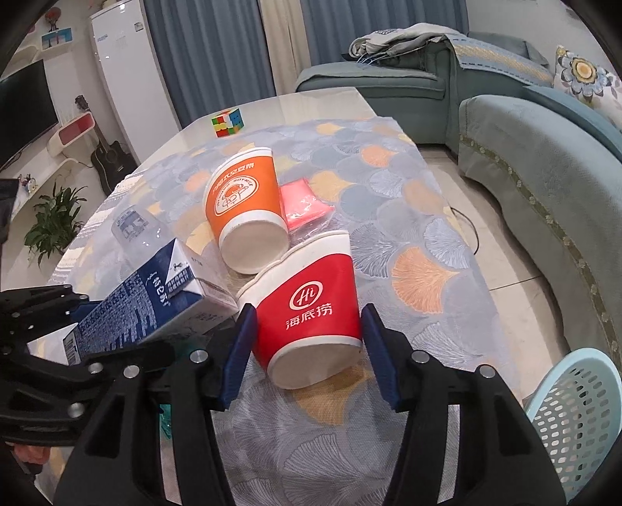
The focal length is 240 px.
Between the pink wrapper at pixel <303, 206> and the orange cup at pixel <245, 195>, the one lying at greater depth is the pink wrapper.
Checking the spot at pixel <260, 328> against the table at pixel <447, 218>, the farther from the camera turns out to be the table at pixel <447, 218>.
From the viewpoint of this photo, the red cup at pixel <311, 308> is 109 mm away.
Ranking the spot at pixel <333, 166> and the spot at pixel <465, 396> by depth, the farther comes out as the spot at pixel <333, 166>.
Depth comparison of the spot at pixel <266, 210> and the spot at pixel <402, 407>: the farther is the spot at pixel <266, 210>.
In this image, the depth of the spot at pixel <492, 356> is roughly 108 mm.
